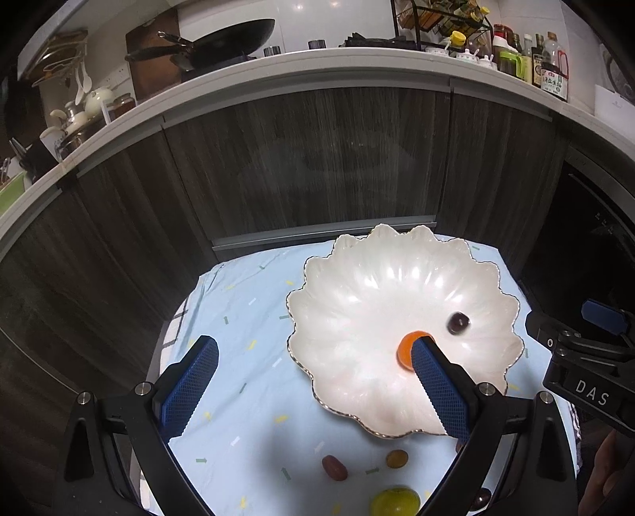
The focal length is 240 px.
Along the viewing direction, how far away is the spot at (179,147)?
About 16.3 inches.
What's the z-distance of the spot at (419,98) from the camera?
About 14.1 inches.
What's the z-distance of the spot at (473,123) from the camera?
About 14.8 inches.
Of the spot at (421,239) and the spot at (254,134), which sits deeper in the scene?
The spot at (254,134).
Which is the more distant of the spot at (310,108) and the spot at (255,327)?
The spot at (310,108).
